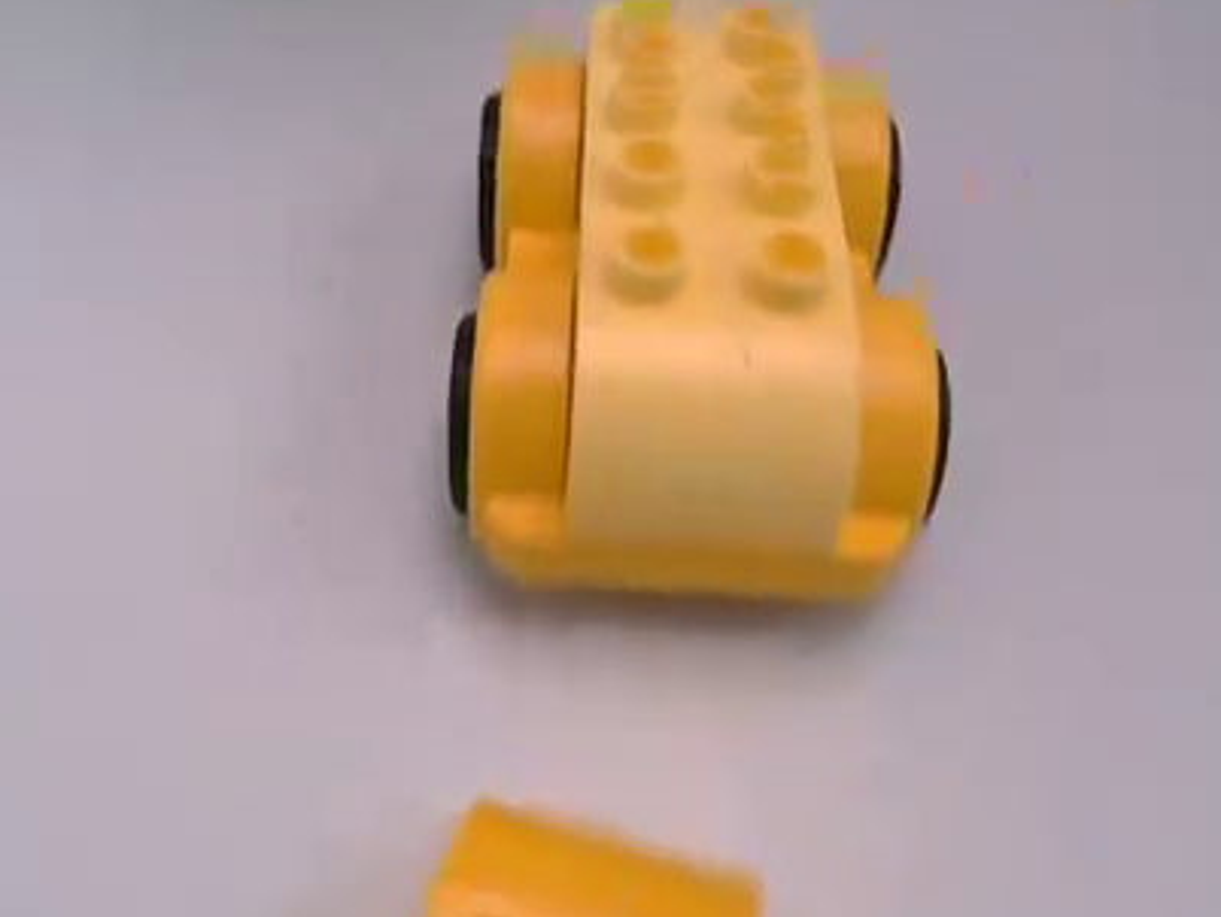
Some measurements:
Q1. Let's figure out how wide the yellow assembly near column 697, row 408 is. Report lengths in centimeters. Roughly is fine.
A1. The span of the yellow assembly near column 697, row 408 from edge to edge is 5 cm.

